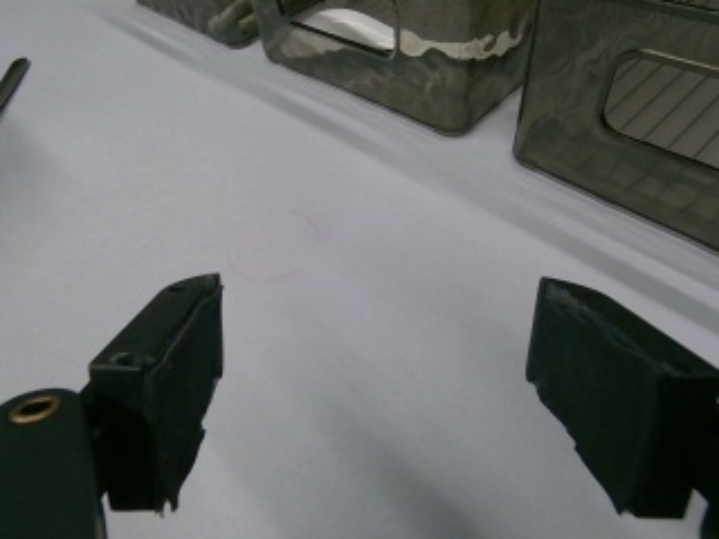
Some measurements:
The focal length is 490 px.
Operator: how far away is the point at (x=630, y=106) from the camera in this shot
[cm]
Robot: Approx. 22.2 cm.
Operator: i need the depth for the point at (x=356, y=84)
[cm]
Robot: Approx. 25.3 cm.
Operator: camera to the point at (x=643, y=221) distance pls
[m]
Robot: Approx. 0.187 m.
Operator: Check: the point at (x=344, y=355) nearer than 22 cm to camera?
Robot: Yes.
